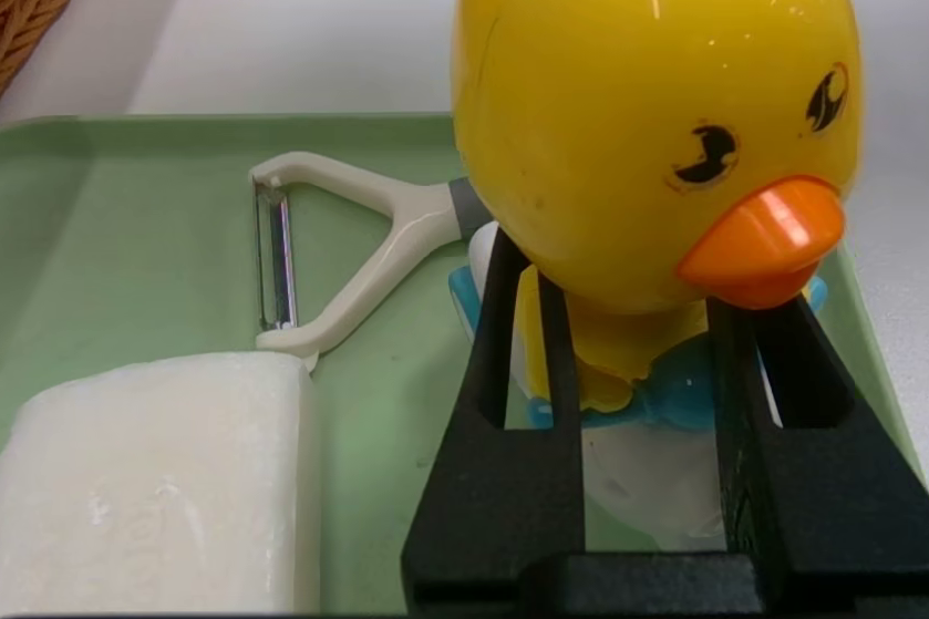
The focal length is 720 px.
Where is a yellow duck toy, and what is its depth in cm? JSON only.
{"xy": [657, 60], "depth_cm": 8.9}
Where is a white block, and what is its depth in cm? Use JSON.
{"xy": [151, 508], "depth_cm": 13.6}
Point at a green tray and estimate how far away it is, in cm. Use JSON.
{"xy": [62, 248], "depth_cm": 20.6}
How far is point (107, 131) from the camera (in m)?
0.225
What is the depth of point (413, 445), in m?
0.174
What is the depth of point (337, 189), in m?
0.216
